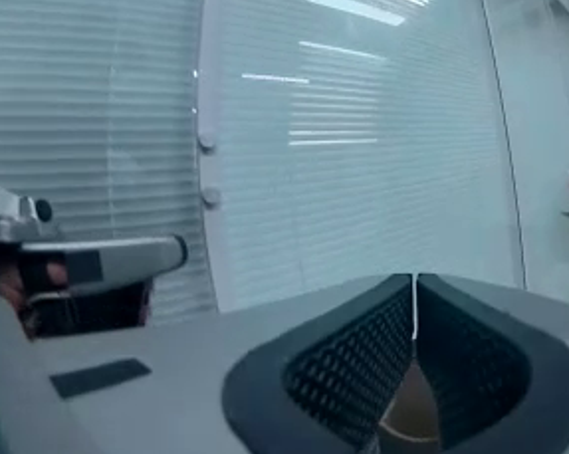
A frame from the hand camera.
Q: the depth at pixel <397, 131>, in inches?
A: 29.4 in or so.
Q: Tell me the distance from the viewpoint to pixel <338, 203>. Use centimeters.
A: 70.5 cm.
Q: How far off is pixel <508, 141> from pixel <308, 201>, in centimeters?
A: Roughly 91.9 cm.
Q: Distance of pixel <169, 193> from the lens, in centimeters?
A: The camera is 58.1 cm from pixel <169, 193>.
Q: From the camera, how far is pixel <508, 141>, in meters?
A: That's 0.950 m.
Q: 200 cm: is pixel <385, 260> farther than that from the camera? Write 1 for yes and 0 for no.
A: 0
